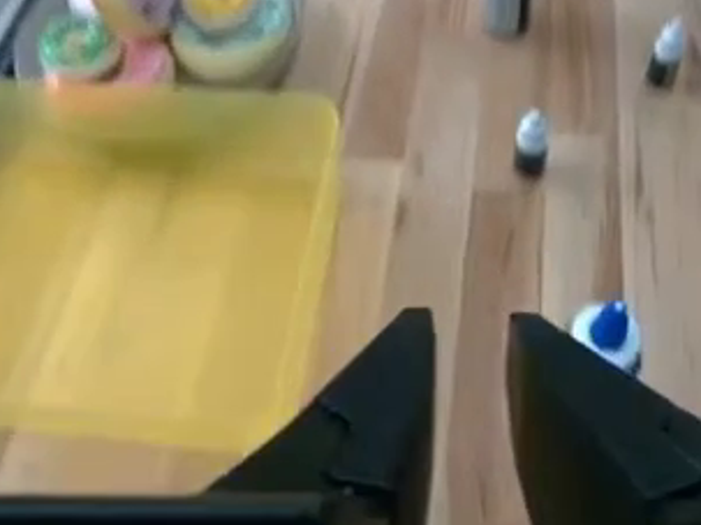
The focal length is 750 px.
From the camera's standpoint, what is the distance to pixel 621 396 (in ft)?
0.250

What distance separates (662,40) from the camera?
0.440 metres

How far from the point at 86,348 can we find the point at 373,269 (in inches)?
6.34

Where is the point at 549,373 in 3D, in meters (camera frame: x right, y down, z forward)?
(0.023, 0.013, 0.084)

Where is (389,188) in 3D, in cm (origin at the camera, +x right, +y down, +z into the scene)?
(2.4, -4.5, 44.9)

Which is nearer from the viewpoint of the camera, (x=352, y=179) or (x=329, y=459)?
(x=329, y=459)

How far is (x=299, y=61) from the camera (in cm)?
51.1

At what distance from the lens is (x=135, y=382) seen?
0.407 m

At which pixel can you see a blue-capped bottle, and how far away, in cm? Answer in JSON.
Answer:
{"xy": [609, 334], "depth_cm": 28.0}

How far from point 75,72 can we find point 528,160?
0.281m

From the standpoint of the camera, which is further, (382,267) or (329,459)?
(382,267)

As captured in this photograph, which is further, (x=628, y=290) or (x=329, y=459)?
(x=628, y=290)

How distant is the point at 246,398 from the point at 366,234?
11.4 cm

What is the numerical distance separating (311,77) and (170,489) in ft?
0.893

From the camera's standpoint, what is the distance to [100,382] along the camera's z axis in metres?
0.410

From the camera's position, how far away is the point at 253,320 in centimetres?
41.7

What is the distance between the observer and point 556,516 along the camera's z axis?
0.277ft

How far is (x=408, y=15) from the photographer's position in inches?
20.56
